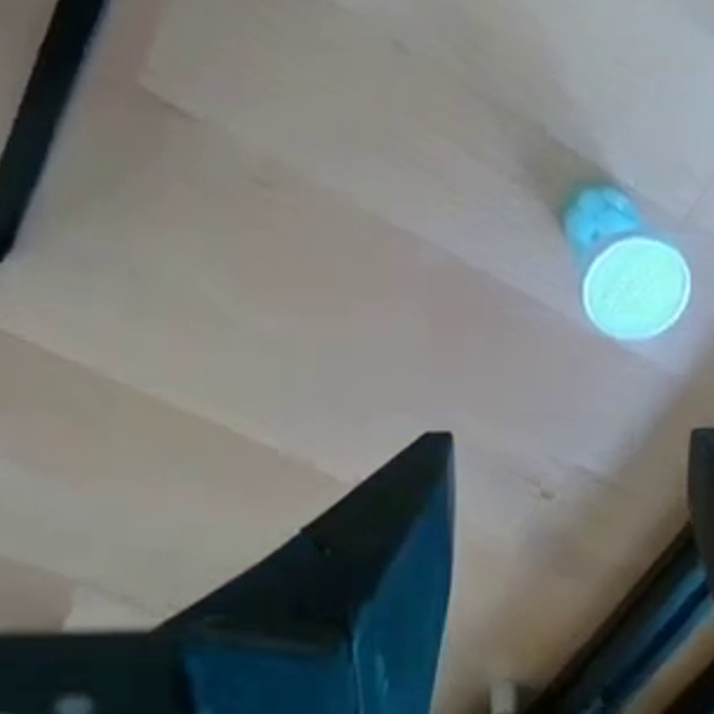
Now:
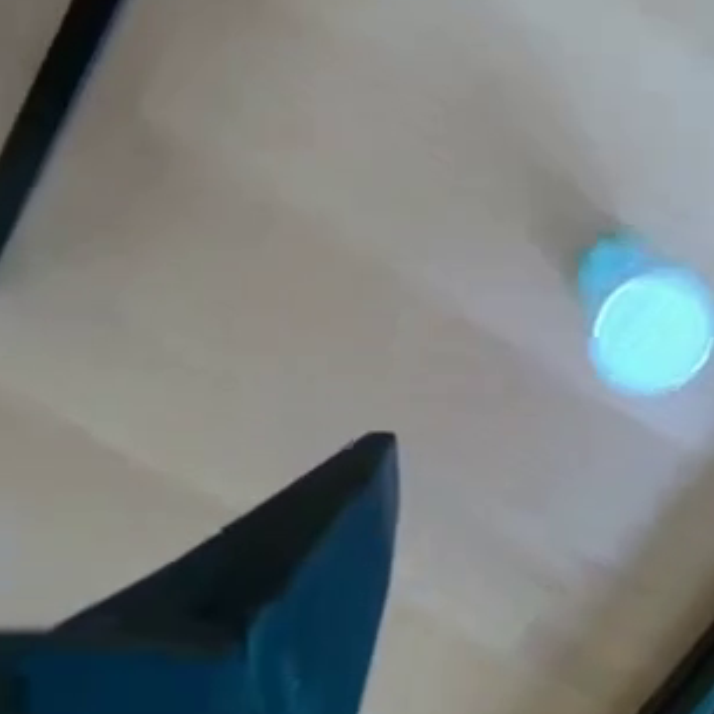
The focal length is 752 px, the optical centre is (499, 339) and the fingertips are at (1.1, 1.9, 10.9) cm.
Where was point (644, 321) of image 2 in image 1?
[629, 278]
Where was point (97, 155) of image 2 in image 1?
[103, 124]
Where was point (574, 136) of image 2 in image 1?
[561, 93]
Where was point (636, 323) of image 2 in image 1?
[622, 280]
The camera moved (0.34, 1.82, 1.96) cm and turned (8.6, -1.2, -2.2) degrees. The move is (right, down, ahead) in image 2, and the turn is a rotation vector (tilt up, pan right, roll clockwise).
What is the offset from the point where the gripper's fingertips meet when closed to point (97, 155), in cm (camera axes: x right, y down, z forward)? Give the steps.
In image 1: (103, 124)
Lens distortion: small
With the camera's turn undone = (103, 124) rotated by (-8.6, 1.2, 2.2) degrees = (141, 230)
Parallax in y = 230 − 155 = 75 px
Pixels from centre = 230 − 339 = -109 px
Depth = (focal length × move down − pixels from centre × move ahead) ÷ parallax = (752 × 1.82 − (-109) × 1.96) ÷ 75 = (1368.64 − (-213.64)) ÷ 75 = 1582.28 ÷ 75 = 21.1 cm
Right of the camera = (x − centre x) × depth ÷ focal length = (97 − 499) × 21.1 ÷ 752 = -11.3 cm
Down from the camera = (y − centre y) × depth ÷ focal length = (155 − 339) × 21.1 ÷ 752 = -5.2 cm
From the fingertips = (right, down, depth) − fingertips = (-11.3, -5.2, 21.1) − (1.1, 1.9, 10.9) = (-12.4, -7.1, 10.2) cm
Between the fingers? no
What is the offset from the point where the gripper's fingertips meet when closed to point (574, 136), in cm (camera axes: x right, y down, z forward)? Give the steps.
In image 1: (561, 93)
Lens distortion: small
With the camera's turn undone = (561, 93) rotated by (-8.6, 1.2, 2.2) degrees = (581, 215)
Parallax in y = 215 − 136 = 79 px
Pixels from centre = 215 − 339 = -124 px
Depth = (focal length × move down − pixels from centre × move ahead) ÷ parallax = (752 × 1.82 − (-124) × 1.96) ÷ 79 = (1368.64 − (-243.04)) ÷ 79 = 1611.68 ÷ 79 = 20.4 cm
Right of the camera = (x − centre x) × depth ÷ focal length = (574 − 499) × 20.4 ÷ 752 = 2.0 cm
Down from the camera = (y − centre y) × depth ÷ focal length = (136 − 339) × 20.4 ÷ 752 = -5.5 cm
From the fingertips = (right, down, depth) − fingertips = (2.0, -5.5, 20.4) − (1.1, 1.9, 10.9) = (0.9, -7.4, 9.5) cm
Between the fingers? no
